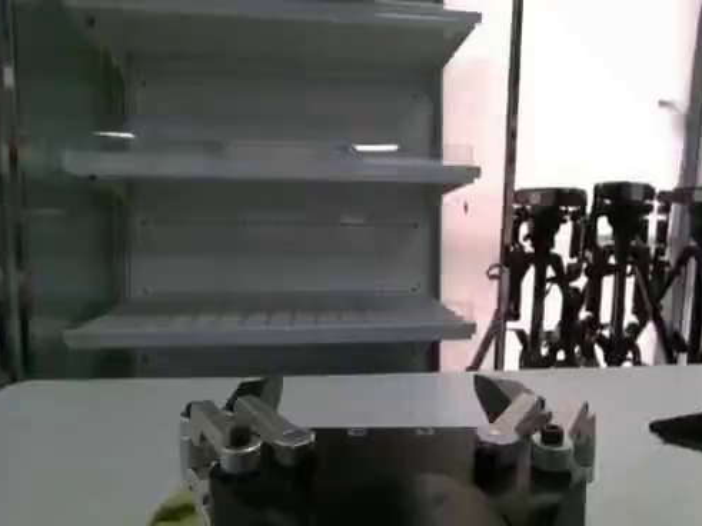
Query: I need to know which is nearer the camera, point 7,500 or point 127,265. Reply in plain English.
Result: Point 7,500 is nearer.
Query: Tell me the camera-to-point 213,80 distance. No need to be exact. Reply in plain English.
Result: It's 1.3 meters away.
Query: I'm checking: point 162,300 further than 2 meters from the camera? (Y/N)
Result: N
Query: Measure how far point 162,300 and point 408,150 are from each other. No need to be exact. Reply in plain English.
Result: 0.8 meters
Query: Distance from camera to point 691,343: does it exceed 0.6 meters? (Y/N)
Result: Y
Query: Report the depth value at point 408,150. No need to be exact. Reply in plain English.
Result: About 1.4 meters from the camera.
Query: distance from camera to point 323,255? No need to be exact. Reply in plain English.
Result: About 1.4 meters from the camera.
